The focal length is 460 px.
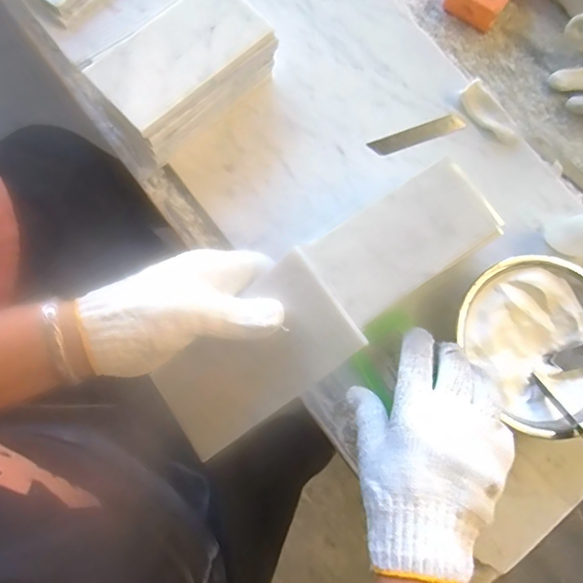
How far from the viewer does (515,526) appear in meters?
0.40

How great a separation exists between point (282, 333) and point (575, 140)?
0.41 meters

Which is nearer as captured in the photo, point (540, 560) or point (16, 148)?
point (16, 148)

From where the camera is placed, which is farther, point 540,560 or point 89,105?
point 540,560

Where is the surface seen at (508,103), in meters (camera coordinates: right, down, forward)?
(0.233, -0.202, 0.499)

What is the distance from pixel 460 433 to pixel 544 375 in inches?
5.87

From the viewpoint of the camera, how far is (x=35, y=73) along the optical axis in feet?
4.27

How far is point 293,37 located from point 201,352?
0.36 m

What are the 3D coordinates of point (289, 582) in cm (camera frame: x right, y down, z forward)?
(-0.4, 63.8, 101.7)

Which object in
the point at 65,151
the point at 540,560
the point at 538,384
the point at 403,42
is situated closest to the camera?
the point at 538,384

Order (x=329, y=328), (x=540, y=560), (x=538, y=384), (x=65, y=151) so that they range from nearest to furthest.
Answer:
(x=329, y=328) < (x=538, y=384) < (x=65, y=151) < (x=540, y=560)

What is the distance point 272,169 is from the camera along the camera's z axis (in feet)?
1.51

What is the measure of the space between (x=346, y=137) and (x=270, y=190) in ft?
0.31

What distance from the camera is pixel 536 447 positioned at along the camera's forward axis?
1.362ft

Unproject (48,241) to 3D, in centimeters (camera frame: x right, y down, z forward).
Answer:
(-24.0, -5.0, 46.0)

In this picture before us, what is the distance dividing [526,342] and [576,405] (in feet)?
0.22

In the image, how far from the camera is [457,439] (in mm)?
308

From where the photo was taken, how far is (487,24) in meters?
0.51

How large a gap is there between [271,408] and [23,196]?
320mm

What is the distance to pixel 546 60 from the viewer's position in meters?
0.51

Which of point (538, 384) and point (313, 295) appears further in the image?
point (538, 384)

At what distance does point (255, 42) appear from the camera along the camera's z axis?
16.24 inches

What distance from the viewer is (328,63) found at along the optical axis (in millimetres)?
487
